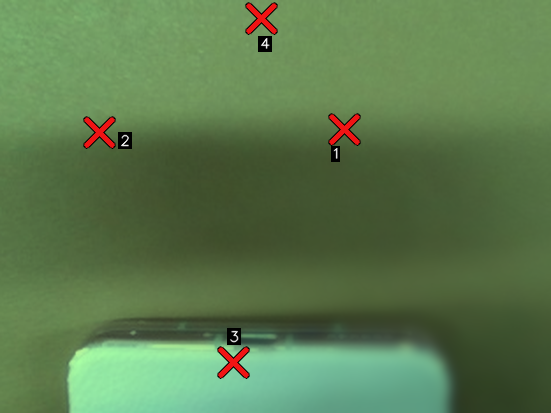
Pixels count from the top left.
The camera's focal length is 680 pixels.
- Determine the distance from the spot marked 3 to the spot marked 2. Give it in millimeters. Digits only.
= 53
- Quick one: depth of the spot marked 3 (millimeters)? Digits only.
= 129
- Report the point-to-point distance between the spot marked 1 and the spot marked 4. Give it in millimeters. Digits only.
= 28
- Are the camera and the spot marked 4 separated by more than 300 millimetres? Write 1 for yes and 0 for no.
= 0
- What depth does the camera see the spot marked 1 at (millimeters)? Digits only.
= 143
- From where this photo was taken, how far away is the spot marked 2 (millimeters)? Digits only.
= 139
